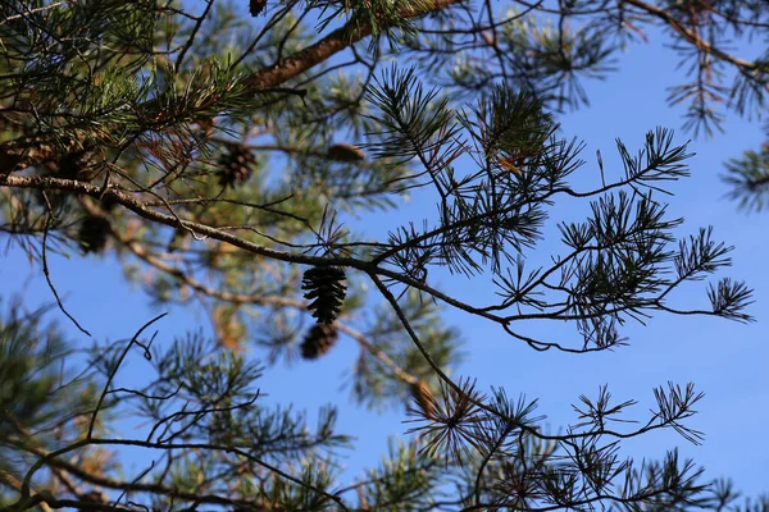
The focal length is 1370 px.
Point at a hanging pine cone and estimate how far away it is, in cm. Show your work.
Location: (324, 292)
Opposite edges: (323, 266), (327, 323)
Span in the image = √((327 − 323)² + (323 − 266)²) = 57 px
Real span ≈ 5.3 cm
Depth = focal length × real span ÷ span in the image = 1370 × 5.3 ÷ 57 = 127.4 cm
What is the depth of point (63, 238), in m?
1.629
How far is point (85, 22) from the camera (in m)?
1.264
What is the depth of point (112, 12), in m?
1.285
